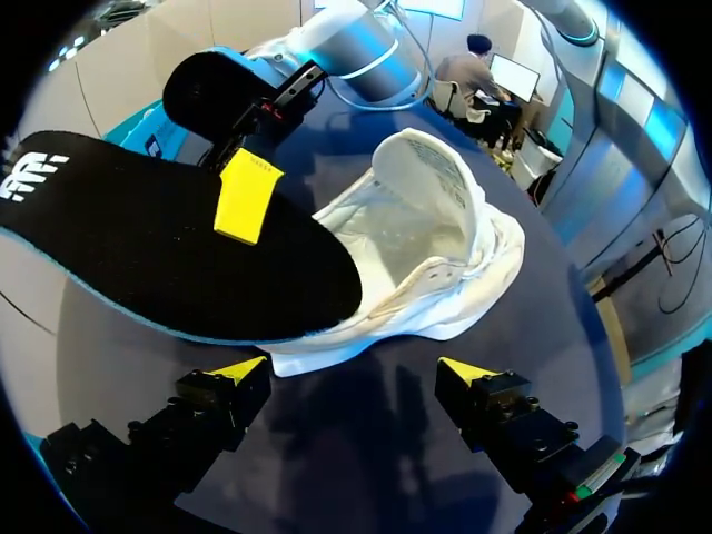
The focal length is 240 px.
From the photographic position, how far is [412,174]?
123 millimetres

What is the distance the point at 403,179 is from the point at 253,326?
11.4 centimetres

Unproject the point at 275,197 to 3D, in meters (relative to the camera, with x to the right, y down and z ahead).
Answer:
(-0.041, -0.039, 0.113)

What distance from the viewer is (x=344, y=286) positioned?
0.123 meters

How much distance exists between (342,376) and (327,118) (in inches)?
19.02

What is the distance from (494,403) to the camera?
62 mm

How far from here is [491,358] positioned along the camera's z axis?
19.5cm

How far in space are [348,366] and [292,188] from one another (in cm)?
23.9

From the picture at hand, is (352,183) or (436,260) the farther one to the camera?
(352,183)

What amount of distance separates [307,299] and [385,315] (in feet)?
0.144

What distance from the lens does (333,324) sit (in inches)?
4.25

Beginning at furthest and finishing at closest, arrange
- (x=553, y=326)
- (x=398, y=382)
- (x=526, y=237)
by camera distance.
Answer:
(x=526, y=237) > (x=553, y=326) > (x=398, y=382)

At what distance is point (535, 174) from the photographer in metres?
1.332

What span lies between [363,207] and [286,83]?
10.3 centimetres

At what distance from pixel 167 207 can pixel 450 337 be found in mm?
224

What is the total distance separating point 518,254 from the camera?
18.6 cm

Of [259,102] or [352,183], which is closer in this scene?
[259,102]

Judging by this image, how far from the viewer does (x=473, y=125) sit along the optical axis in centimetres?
159.0

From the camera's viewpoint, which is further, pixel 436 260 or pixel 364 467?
pixel 364 467

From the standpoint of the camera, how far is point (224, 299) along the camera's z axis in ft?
0.244

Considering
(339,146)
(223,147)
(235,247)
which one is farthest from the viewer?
(339,146)

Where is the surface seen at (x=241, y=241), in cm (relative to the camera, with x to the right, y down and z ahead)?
(-4.7, -1.3, 9.1)

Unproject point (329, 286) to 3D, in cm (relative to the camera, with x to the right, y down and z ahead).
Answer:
(-1.2, 0.7, 11.5)
